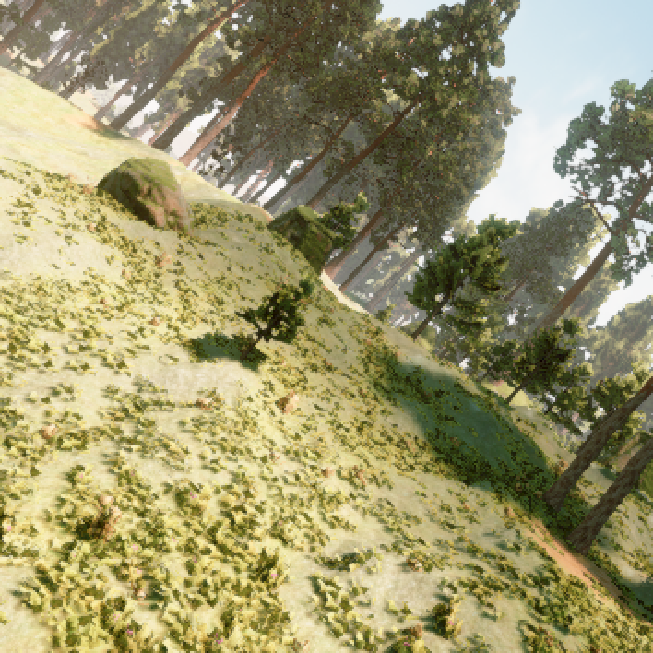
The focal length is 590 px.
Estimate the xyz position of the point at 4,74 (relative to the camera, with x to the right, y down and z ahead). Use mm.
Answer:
(-27233, -21876, 53876)

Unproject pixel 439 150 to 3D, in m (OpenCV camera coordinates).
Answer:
(12.93, -19.86, 64.05)

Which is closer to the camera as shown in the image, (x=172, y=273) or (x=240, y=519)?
(x=240, y=519)

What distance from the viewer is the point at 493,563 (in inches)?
627

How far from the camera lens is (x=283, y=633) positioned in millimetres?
11933

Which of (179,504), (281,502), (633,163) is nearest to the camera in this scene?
(179,504)

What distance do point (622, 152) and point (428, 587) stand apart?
2488 inches

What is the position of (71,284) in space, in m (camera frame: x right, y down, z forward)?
(-8.41, -1.48, 21.21)

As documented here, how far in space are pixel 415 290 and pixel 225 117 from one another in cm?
3087

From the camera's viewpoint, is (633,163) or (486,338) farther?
(633,163)

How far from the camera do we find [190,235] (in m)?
29.9

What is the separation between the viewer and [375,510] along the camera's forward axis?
56.8ft

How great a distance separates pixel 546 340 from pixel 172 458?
23207 mm

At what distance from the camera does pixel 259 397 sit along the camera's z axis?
19725 mm

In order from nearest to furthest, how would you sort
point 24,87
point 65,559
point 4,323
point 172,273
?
point 65,559 → point 4,323 → point 172,273 → point 24,87

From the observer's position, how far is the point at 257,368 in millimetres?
21077

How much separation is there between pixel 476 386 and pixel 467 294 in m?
36.2

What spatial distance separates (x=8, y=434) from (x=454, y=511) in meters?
12.4

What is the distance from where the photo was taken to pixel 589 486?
3147 cm

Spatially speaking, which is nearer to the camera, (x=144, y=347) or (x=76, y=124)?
(x=144, y=347)

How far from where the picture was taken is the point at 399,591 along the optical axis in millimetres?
13807

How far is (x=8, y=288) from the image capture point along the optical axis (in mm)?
19384

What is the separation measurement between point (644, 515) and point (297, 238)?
1032 inches
